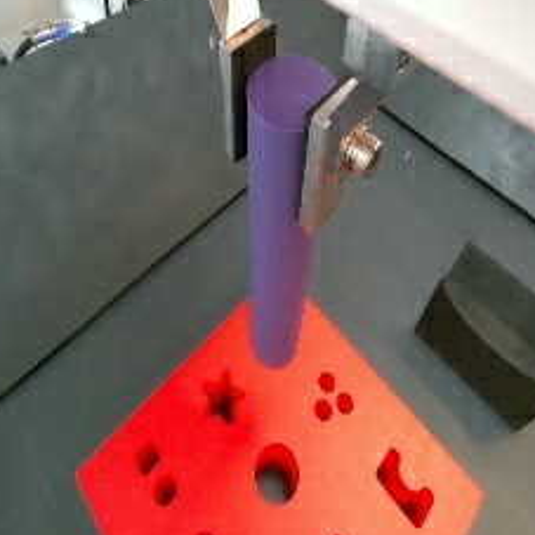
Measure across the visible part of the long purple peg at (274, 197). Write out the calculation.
Actual size: about 15.2 cm
Edge pixels: (254, 355), (293, 58)
Size in the image = sqrt((293 - 254)^2 + (355 - 58)^2) = 300 px
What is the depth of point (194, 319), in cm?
40.8
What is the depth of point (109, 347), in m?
0.388
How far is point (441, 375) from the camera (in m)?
0.383
